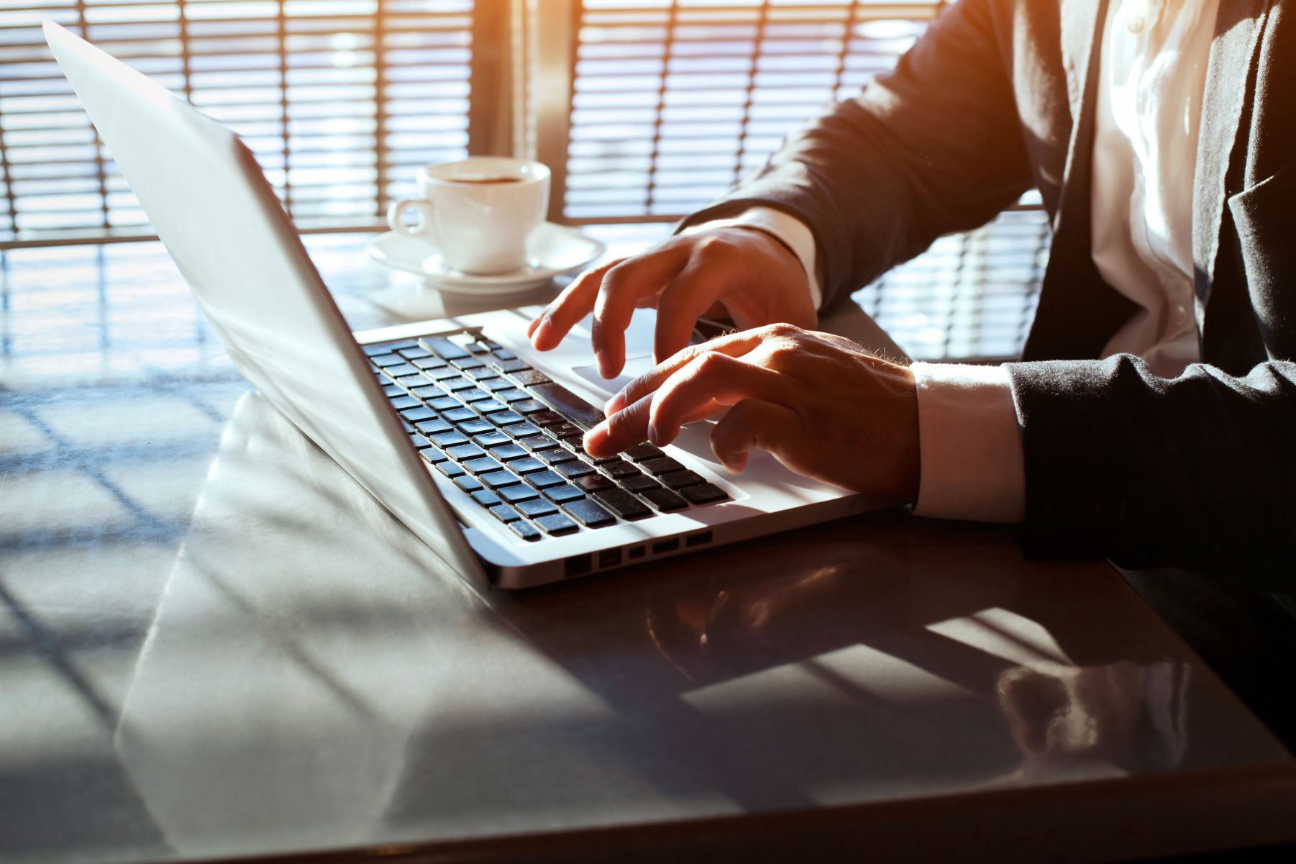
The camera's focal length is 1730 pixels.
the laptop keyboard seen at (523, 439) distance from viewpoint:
83.8 centimeters
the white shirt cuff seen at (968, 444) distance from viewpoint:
79.3 centimeters
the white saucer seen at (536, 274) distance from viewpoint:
111.9 centimeters
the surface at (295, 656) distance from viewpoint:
69.8 centimeters
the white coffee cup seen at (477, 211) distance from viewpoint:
111.3 centimeters
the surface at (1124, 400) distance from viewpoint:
78.3 centimeters
